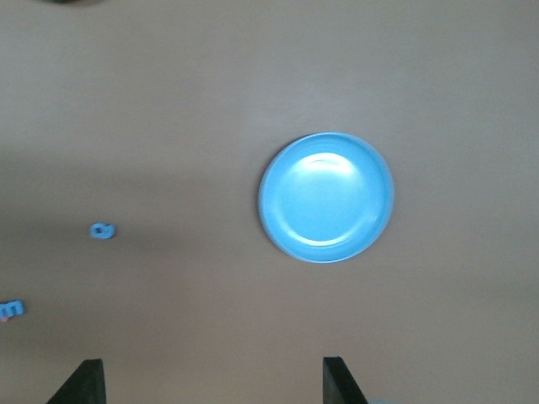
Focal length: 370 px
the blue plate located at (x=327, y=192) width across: 0.202 m
